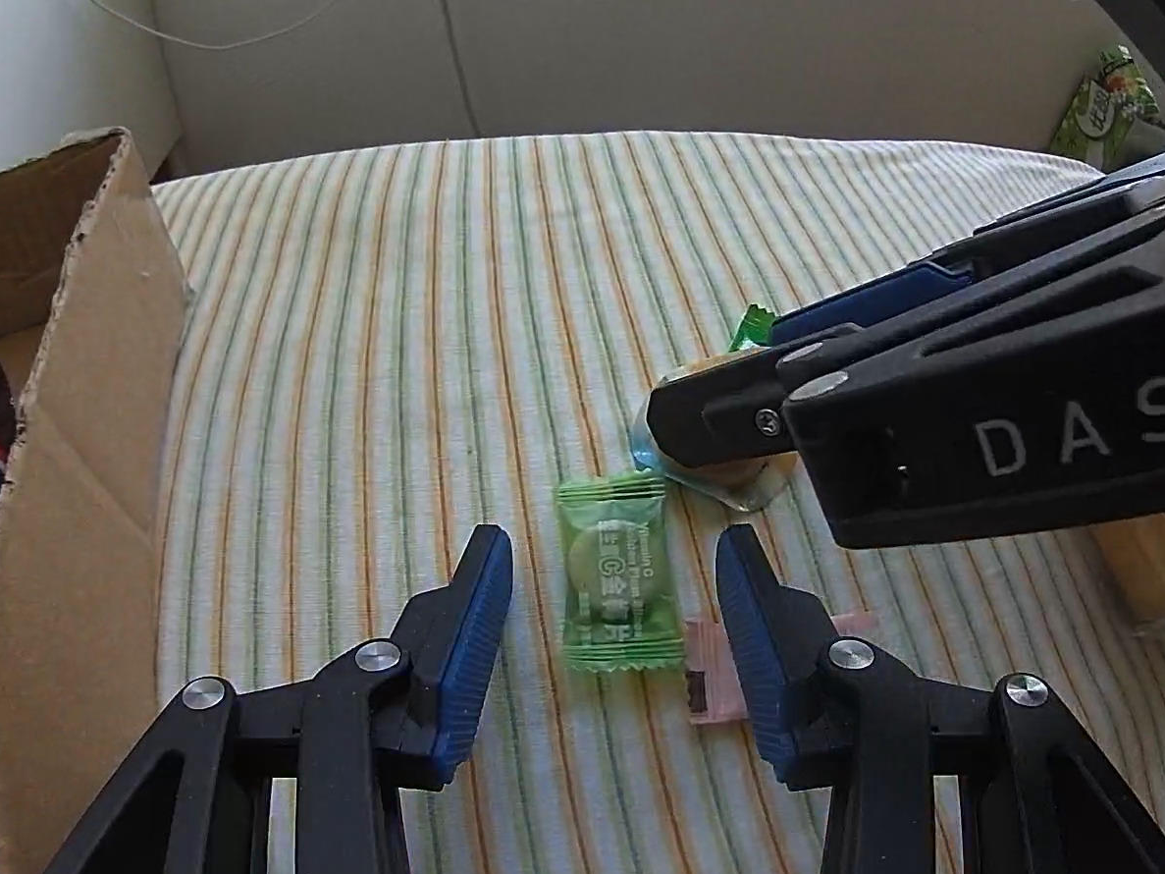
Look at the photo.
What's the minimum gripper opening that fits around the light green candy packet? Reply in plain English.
About 0.022 meters across.
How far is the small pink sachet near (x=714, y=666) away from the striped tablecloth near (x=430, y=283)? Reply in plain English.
Around 0.129 meters.
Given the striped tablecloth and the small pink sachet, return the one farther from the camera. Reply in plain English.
That would be the striped tablecloth.
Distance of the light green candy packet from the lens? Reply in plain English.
I'd estimate 0.120 meters.
